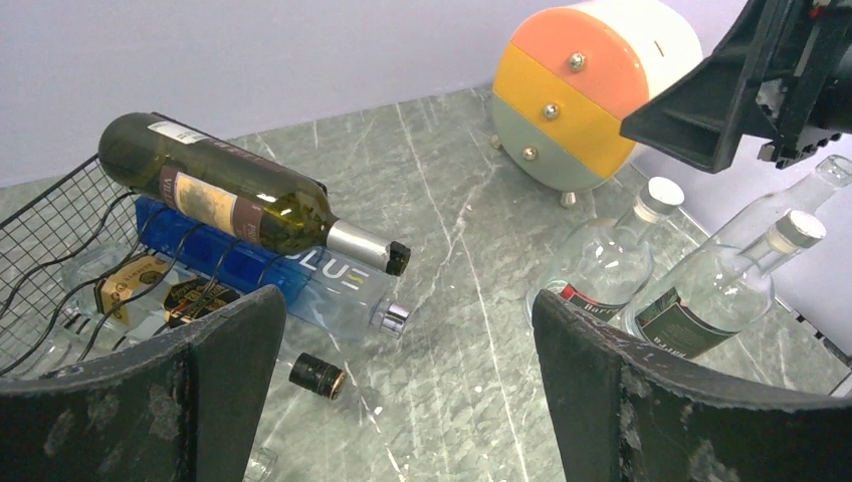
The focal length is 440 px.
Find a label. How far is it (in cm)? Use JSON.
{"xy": [675, 330], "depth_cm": 47.5}
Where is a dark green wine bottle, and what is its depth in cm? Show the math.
Position in the image: (226, 186)
Edges: (102, 133), (406, 264)
Span in the image = √((406 − 102)² + (264 − 133)²) = 331 px
Real span ≈ 29.3 cm
Depth = focal length × real span / span in the image = 440 × 29.3 / 331 = 38.9 cm
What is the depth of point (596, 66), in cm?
52.3
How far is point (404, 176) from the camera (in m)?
0.654
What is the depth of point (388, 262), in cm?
37.0
